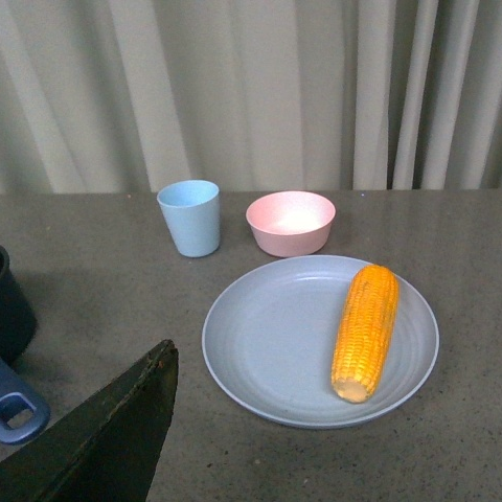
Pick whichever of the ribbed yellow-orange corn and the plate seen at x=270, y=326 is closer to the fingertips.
the ribbed yellow-orange corn
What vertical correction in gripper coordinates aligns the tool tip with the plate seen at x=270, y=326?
down by 211 mm
